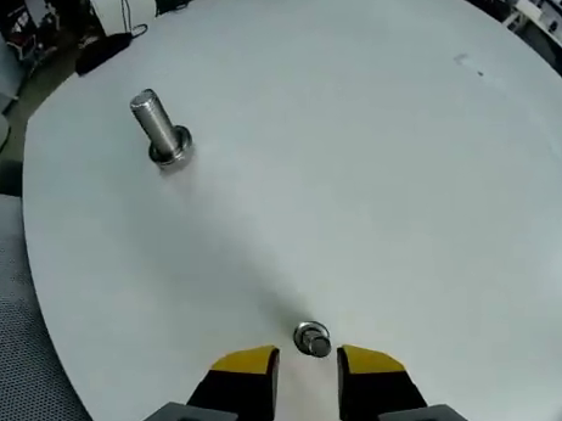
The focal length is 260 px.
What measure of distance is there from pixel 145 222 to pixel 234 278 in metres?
0.08

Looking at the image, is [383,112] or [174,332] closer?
[174,332]

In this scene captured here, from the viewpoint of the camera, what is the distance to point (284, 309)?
0.469ft

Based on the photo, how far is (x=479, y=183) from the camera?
0.17 metres

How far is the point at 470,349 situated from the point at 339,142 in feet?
0.60

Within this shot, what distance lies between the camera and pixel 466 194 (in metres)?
0.17

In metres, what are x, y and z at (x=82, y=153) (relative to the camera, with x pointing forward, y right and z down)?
(0.205, -0.207, -0.064)

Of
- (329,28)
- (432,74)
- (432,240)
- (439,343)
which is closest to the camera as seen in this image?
(439,343)

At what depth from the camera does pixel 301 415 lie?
0.12 m

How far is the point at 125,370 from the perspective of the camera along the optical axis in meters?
0.13

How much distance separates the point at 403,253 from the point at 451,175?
8.7 centimetres

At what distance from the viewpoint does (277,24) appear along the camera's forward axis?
0.912 ft

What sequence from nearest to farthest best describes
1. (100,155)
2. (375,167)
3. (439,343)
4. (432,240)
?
(439,343) → (432,240) → (375,167) → (100,155)

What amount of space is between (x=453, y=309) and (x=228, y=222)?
16.4 cm

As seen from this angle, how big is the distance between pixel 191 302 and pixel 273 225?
0.234 ft

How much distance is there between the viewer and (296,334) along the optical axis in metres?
0.14

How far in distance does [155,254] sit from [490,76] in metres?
0.48

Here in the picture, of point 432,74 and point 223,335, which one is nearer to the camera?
point 223,335

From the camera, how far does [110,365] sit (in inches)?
4.99

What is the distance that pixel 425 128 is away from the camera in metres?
0.20

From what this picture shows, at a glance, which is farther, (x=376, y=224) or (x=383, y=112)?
(x=383, y=112)

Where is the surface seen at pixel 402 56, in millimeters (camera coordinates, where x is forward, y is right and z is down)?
(247, 141, -192)

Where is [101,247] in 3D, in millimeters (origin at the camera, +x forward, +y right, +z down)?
(162, -139, 25)
